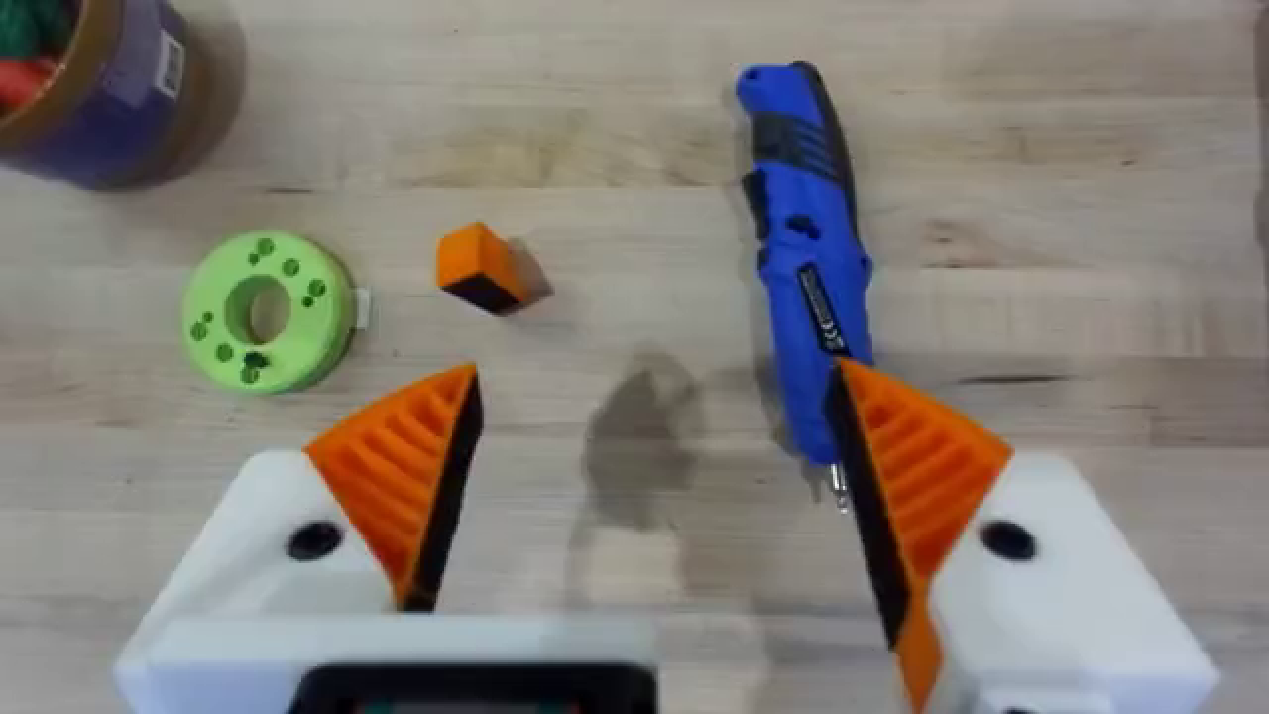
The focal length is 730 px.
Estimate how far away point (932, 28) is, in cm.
40.0
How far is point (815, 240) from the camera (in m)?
0.35
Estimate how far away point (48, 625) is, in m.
0.40
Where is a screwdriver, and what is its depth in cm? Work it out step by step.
Pixel: (804, 248)
Edges: (759, 271), (865, 252)
Size in pixels = √((865 - 759)² + (271 - 252)²) = 108 px
Physical size ≈ 5.2 cm
Depth = focal length × physical size / size in pixels = 730 × 5.2 / 108 = 35.1 cm
